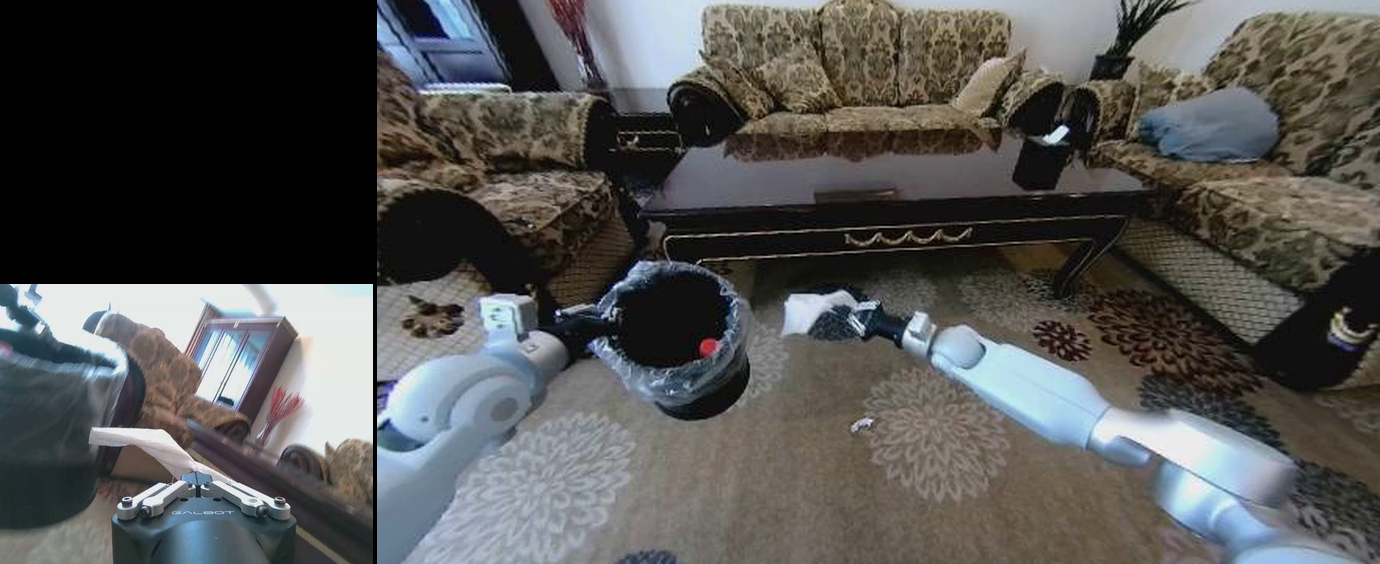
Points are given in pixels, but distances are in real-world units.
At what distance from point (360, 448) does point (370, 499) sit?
523 mm

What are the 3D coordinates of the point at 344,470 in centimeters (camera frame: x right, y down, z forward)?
(110.8, 31.2, 155.0)

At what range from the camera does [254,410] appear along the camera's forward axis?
297.2 cm

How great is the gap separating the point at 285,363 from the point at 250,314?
41.43 inches

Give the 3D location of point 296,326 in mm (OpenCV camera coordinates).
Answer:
(1501, -1325, 3023)

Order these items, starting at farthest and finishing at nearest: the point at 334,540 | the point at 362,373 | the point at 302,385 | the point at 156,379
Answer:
the point at 302,385 > the point at 362,373 > the point at 156,379 > the point at 334,540

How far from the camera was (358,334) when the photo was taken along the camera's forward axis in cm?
243.1

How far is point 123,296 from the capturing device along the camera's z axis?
3.191 metres

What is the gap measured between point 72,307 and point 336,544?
3.490 meters

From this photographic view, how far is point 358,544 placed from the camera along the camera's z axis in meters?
0.419

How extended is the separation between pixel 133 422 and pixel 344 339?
8.671 feet

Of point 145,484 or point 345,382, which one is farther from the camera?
point 345,382

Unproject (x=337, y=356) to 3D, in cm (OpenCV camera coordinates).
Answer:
(171.9, -77.1, 251.5)

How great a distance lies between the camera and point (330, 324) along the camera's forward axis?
2.687 m

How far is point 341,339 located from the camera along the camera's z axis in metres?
2.543

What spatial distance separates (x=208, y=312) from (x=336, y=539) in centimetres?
409.8

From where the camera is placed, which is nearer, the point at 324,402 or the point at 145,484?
the point at 145,484

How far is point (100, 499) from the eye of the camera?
1005 millimetres

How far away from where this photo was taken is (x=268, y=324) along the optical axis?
281.5 centimetres

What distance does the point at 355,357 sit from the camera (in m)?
2.380

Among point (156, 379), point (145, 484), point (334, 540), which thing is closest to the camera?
point (334, 540)

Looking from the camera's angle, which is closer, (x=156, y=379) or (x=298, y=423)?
(x=156, y=379)

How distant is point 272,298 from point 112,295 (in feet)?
7.247
